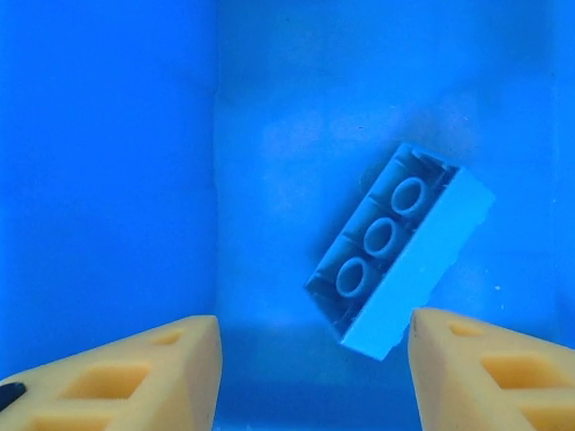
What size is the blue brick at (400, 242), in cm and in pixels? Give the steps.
Physical size ≈ 6.3 cm
Opposite edges: (337, 335), (453, 165)
Size in pixels = √((453 − 337)² + (335 − 165)²) = 206 px
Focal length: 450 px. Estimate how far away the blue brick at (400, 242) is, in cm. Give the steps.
Distance from the camera = focal length × physical size / size in pixels = 450 × 6.3 / 206 = 13.8 cm
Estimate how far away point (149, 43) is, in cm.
12.1
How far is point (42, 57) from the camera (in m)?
0.081
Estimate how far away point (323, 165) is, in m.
0.169
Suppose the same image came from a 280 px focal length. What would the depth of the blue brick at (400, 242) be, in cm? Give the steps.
Distance from the camera = focal length × physical size / size in pixels = 280 × 6.3 / 206 = 8.6 cm
